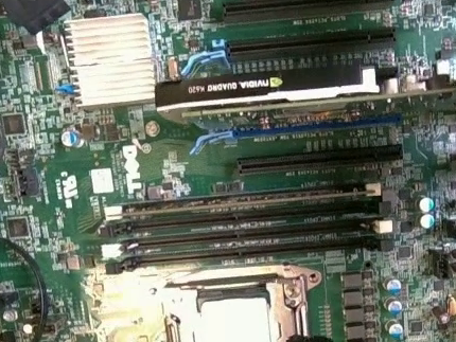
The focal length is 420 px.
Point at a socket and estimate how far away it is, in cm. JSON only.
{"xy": [239, 286], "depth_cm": 24.2}
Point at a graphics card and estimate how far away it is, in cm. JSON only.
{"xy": [266, 86], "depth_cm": 16.2}
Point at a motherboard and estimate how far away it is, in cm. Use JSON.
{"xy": [128, 179], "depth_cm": 23.8}
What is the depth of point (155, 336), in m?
0.251
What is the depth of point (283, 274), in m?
0.243
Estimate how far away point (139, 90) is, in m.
0.221
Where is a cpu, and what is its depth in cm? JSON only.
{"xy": [235, 330], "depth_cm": 24.1}
